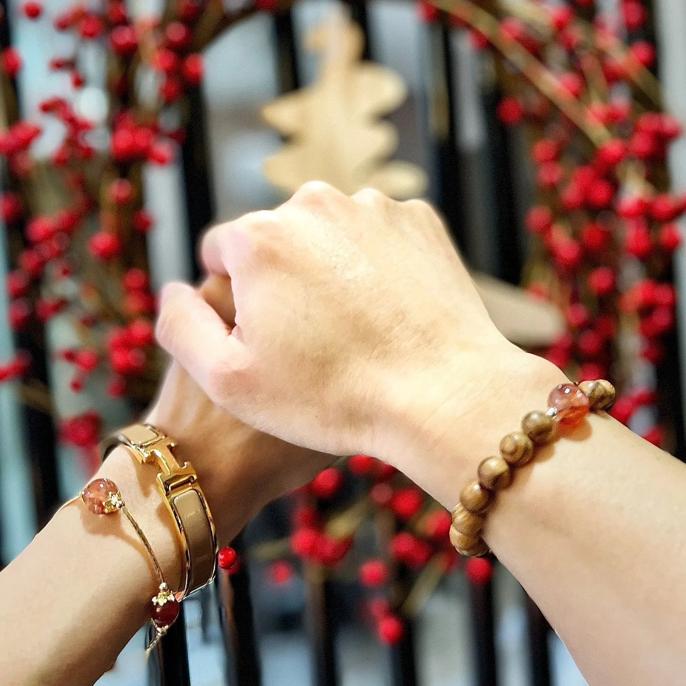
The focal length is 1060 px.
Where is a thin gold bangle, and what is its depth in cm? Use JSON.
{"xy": [110, 505], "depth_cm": 35.0}
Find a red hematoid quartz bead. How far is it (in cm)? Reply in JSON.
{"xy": [569, 404], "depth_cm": 30.5}
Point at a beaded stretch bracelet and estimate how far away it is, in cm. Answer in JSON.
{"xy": [521, 455], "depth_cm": 30.0}
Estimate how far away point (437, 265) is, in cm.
35.5
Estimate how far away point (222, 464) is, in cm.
38.1
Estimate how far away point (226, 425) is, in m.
0.385
